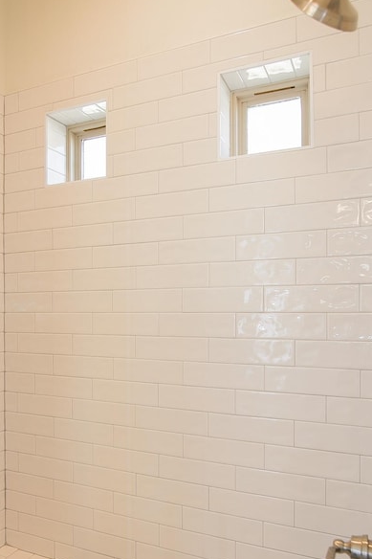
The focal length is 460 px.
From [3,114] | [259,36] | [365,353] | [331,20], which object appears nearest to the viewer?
[331,20]

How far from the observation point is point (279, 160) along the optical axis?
1.63m

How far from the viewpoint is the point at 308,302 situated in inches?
60.8

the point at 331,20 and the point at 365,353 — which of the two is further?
the point at 365,353

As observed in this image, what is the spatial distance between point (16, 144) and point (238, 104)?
0.97 m

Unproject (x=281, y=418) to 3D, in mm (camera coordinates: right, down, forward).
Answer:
(321, 473, 1535)

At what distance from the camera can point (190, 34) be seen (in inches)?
71.7

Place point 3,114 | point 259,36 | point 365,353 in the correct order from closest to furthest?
1. point 365,353
2. point 259,36
3. point 3,114

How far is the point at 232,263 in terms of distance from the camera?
166 cm

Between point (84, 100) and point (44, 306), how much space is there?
33.8 inches

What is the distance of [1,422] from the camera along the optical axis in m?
1.96

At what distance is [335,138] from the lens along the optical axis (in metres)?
1.57

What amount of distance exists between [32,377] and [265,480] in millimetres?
1060

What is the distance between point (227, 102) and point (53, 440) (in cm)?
151

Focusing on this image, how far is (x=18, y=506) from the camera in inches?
74.5

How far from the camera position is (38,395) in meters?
1.91

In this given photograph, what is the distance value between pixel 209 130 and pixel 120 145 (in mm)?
364

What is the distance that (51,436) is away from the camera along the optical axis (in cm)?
186

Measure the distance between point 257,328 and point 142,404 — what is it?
20.9 inches

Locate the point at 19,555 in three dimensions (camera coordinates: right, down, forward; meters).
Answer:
(-0.73, 1.22, 1.83)

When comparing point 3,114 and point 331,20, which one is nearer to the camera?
point 331,20

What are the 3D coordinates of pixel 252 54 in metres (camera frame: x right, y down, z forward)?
(0.22, -0.75, 1.72)
